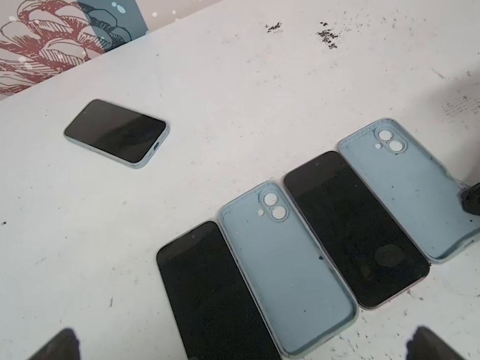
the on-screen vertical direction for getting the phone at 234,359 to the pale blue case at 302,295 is up
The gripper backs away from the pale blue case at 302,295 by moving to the left.
